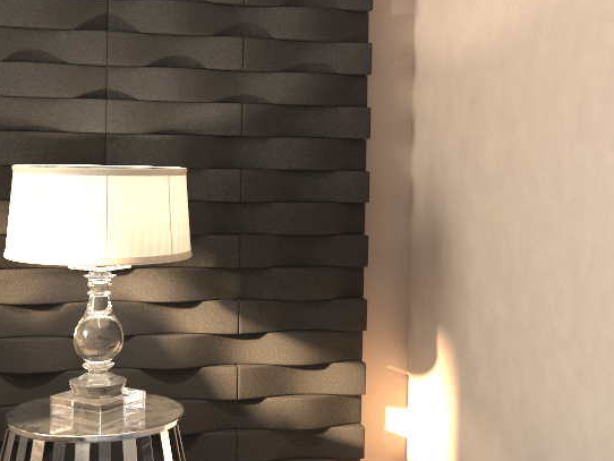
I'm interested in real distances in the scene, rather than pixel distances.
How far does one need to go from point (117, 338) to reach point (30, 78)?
829 mm

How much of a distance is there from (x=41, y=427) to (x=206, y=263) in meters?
0.76

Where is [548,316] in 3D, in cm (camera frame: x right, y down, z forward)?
(53, 19, 217)

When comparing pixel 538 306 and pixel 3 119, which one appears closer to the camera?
pixel 538 306

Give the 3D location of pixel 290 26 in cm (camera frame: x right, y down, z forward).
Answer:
(-5, -62, 300)

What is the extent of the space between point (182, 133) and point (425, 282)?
34.0 inches

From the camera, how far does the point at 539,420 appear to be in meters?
2.22

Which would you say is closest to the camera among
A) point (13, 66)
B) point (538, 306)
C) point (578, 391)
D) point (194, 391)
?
point (578, 391)

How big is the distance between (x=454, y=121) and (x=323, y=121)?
1.55 ft

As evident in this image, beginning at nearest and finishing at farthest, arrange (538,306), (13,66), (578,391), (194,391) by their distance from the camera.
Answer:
(578,391)
(538,306)
(13,66)
(194,391)

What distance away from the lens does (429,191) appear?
3.00 m

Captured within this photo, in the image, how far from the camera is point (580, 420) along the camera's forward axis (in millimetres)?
2022

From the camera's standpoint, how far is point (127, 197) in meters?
2.37

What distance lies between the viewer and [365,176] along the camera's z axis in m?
3.08

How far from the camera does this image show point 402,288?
127 inches

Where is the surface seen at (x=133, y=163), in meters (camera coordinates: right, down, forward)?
(-0.51, -0.20, 2.97)

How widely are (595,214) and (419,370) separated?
127cm

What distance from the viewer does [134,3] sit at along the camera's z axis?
2928 millimetres

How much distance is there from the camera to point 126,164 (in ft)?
9.73

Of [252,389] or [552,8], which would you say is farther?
[252,389]

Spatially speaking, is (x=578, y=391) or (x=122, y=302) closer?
(x=578, y=391)

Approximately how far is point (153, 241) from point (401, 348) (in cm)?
113

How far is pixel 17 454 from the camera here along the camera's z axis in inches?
107
